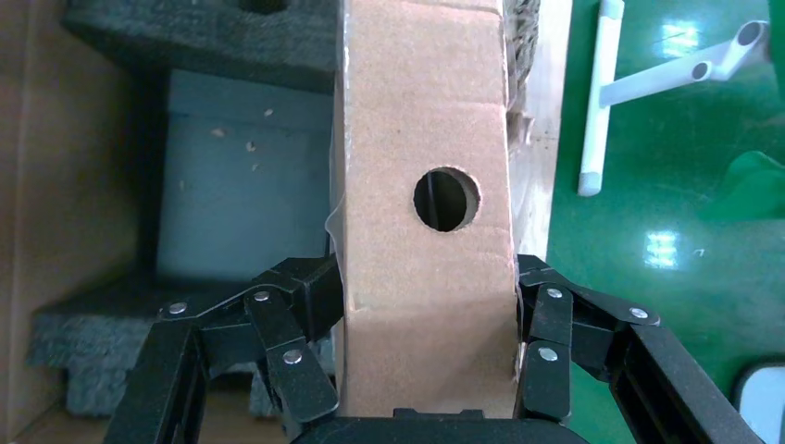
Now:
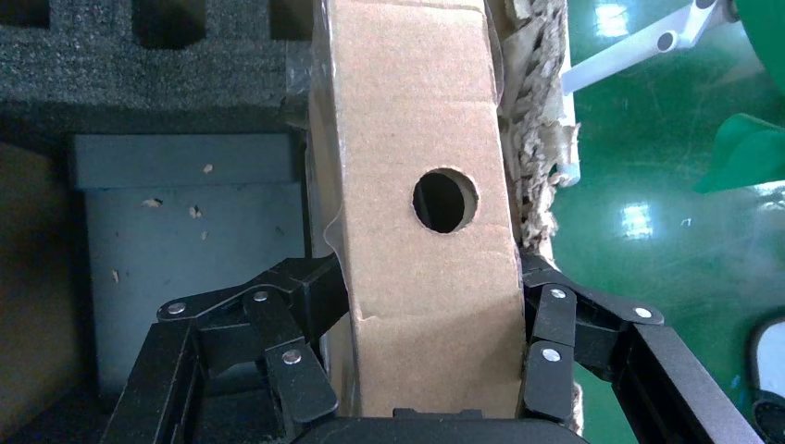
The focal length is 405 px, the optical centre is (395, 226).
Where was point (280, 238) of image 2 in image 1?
[313, 181]
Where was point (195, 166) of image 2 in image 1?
[259, 109]
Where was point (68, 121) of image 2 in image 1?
[171, 55]
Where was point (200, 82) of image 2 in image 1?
[276, 40]
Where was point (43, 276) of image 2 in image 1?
[130, 173]
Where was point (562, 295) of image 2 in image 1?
on the gripper
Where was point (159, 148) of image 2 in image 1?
[234, 89]
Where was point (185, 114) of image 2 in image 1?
[259, 64]
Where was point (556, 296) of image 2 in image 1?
on the gripper
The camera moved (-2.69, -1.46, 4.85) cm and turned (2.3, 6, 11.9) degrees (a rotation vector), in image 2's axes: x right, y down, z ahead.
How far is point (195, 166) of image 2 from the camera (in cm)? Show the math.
Same point in image 1: (259, 109)
Lens distortion: small
Without the rotation = (259, 109) rotated by (-2.3, -6, -11.9) degrees = (191, 157)
Parallax in y = 157 - 166 = -9 px, too small to triangulate
Estimated depth: about 30.8 cm
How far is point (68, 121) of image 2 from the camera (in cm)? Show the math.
Same point in image 1: (171, 55)
Lens distortion: small
Without the rotation = (171, 55) rotated by (-2.3, -6, -11.9) degrees = (84, 119)
Parallax in x = 84 - 68 = 16 px
Pixels from centre = 84 - 395 = -311 px
Depth = (focal length * move right - pixels from centre * move ahead) / parallax = (405 * (-2.69) - (-311) * 4.85) / 16 = (-1089.45 - (-1508.35)) / 16 = 418.9 / 16 = 26.2 cm
